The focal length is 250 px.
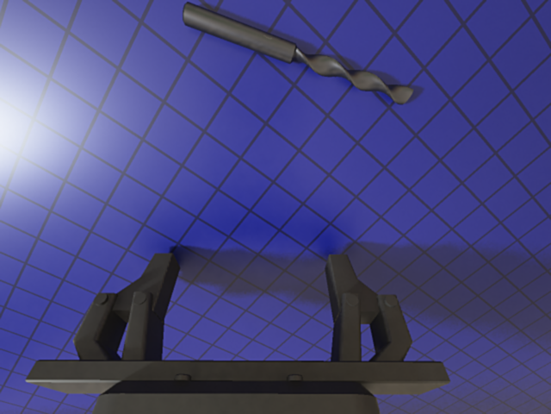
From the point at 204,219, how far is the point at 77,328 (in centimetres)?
10.1

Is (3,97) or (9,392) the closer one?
(3,97)

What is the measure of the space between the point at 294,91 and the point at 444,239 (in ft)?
0.340

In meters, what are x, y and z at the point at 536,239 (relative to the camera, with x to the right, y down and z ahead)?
(0.135, 0.017, 0.128)

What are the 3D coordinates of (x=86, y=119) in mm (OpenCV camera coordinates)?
(-71, -33, 92)

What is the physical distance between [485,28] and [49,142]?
0.166 m

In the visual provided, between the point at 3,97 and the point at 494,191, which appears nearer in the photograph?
the point at 3,97

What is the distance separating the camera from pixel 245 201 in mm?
110

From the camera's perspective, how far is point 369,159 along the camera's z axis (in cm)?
10.5

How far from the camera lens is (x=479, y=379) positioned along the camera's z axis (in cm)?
17.9

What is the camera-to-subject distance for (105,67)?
8.6 centimetres

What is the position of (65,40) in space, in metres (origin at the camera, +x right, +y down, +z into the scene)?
(-0.070, -0.055, 0.082)

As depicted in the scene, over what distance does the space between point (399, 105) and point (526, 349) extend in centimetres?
19.6

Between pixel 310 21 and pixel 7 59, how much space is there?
4.05 inches

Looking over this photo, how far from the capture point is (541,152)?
0.108 meters

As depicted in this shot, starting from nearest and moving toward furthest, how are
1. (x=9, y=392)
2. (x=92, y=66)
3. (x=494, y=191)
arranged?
(x=92, y=66) → (x=494, y=191) → (x=9, y=392)

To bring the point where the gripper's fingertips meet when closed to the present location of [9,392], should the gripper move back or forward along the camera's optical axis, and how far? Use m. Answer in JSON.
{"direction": "forward", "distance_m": 0.038}

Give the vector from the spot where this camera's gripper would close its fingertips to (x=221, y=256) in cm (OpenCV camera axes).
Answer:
(-1.5, -0.2, 0.3)

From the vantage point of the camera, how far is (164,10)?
0.080 meters

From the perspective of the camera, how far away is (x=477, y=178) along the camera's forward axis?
112 mm

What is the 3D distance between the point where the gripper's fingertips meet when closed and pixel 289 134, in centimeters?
6.1

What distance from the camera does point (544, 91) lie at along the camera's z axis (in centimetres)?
9.7

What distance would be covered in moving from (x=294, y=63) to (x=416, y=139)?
0.191 ft

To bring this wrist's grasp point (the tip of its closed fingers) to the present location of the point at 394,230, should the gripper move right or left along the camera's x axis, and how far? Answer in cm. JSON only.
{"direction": "right", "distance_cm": 7.0}

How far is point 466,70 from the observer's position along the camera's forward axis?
0.092 m

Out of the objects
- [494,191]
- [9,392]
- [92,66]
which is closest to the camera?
[92,66]

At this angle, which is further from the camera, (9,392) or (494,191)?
(9,392)
